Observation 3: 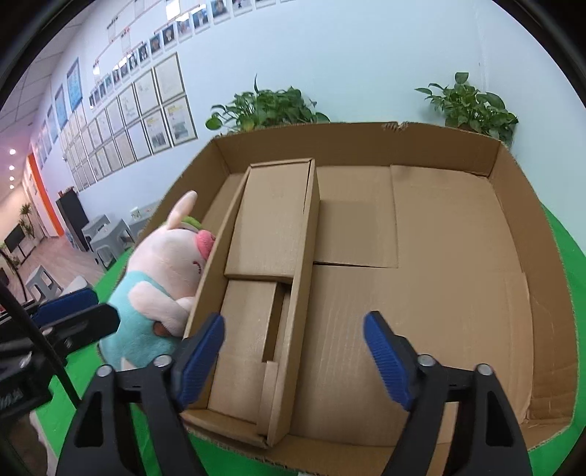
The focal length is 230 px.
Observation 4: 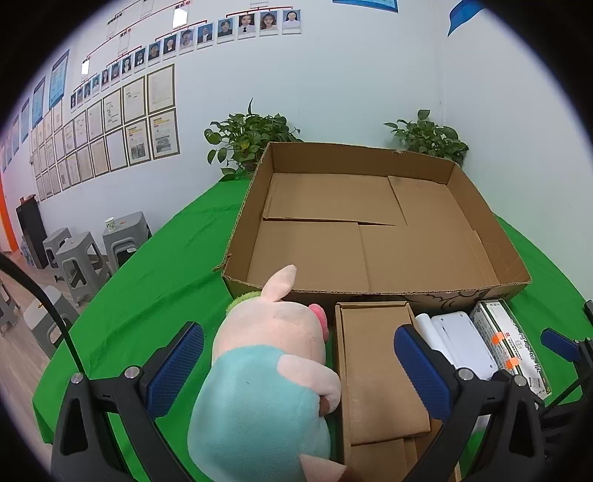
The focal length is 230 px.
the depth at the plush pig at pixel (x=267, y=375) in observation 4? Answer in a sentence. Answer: The distance from the camera to the plush pig at pixel (x=267, y=375) in observation 4 is 11.9 cm.
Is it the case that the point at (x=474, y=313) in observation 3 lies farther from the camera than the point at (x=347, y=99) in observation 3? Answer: no
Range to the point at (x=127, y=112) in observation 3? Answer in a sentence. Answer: In camera coordinates, the point at (x=127, y=112) in observation 3 has a depth of 112.4 cm.
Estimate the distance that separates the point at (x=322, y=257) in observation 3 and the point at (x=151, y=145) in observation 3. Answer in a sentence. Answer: Going straight from the point at (x=322, y=257) in observation 3 to the point at (x=151, y=145) in observation 3 covers 170.3 cm.
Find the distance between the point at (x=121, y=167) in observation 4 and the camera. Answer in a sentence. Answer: In camera coordinates, the point at (x=121, y=167) in observation 4 has a depth of 120.3 cm.
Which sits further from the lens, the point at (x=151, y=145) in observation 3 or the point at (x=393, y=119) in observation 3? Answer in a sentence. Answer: Out of the point at (x=393, y=119) in observation 3 and the point at (x=151, y=145) in observation 3, the one further from the camera is the point at (x=151, y=145) in observation 3.
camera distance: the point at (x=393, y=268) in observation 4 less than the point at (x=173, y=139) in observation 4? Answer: yes
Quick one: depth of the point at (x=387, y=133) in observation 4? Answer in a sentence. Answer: Looking through the camera, the point at (x=387, y=133) in observation 4 is about 113.1 cm away.
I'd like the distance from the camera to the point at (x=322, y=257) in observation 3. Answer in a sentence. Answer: The estimated depth of the point at (x=322, y=257) in observation 3 from the camera is 21.6 cm.
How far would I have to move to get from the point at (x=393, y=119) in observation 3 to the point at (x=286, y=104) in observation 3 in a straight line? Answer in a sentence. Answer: A string stretched from the point at (x=393, y=119) in observation 3 to the point at (x=286, y=104) in observation 3 would measure 49.8 cm.
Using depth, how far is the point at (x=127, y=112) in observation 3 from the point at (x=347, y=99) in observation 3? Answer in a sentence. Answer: distance from the point at (x=127, y=112) in observation 3 to the point at (x=347, y=99) in observation 3 is roughly 159.5 cm
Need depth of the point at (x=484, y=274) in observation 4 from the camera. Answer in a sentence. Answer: The camera is separated from the point at (x=484, y=274) in observation 4 by 32.4 cm.
